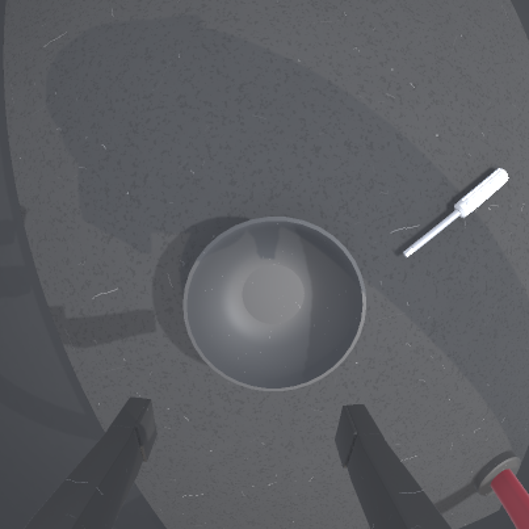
Is the bowl at pixel x=275, y=303 inside 400 millimetres of the manipulator's finger tips? (Y/N)

Y

Q: fingertip offset to the screwdriver at pixel x=465, y=206 in gripper frame?

198 millimetres to the right, 96 millimetres up and 152 millimetres forward

how far left-right is the point at x=253, y=320 relative to the hand

3 millimetres to the right

What's the offset between my fingertips and the point at x=318, y=201, per axis of my own frame?

58 millimetres to the right, 86 millimetres up and 170 millimetres forward

How far are you from the point at x=171, y=343? Measure from the fingertips.

193 millimetres

How far forward, along the gripper's axis, is the point at x=253, y=320 from the tips of the jaws?

165 millimetres

